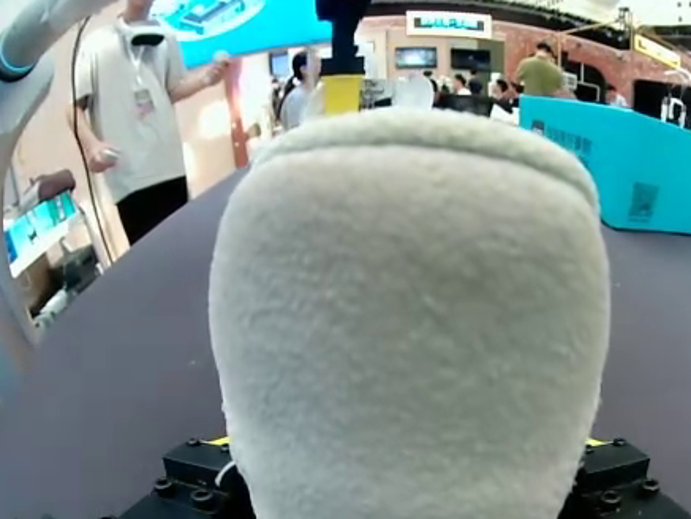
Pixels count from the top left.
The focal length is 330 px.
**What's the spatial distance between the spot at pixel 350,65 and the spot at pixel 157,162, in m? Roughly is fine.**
~1.08 metres

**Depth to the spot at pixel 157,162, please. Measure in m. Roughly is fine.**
~0.99 metres

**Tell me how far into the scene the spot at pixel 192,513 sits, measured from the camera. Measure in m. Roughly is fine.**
~0.05 metres

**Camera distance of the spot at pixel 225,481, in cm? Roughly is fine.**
~6 centimetres

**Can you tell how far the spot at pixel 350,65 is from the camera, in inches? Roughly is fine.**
~6 inches

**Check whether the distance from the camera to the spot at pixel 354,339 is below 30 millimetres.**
Nope

